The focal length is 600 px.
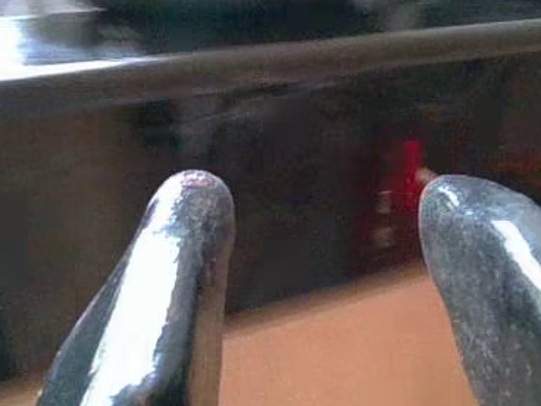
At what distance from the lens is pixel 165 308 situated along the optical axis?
0.064 metres

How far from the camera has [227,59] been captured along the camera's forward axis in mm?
190

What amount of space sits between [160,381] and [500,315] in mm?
40

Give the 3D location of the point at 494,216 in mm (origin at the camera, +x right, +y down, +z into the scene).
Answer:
(29, 2, 77)

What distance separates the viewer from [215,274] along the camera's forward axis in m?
0.076

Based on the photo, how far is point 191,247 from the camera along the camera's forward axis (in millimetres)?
73

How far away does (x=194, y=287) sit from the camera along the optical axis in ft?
0.221

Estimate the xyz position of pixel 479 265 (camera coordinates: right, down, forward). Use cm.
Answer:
(2.7, 0.8, 7.6)

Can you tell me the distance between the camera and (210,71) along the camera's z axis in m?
0.189

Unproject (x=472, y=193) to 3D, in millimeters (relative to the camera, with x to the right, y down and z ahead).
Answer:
(29, -1, 86)

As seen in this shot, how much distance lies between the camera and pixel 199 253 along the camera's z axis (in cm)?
7.3

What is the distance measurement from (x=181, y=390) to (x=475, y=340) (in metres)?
0.041

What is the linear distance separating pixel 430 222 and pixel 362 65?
0.425 ft

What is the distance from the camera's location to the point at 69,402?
5.8cm

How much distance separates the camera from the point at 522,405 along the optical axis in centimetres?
6.8
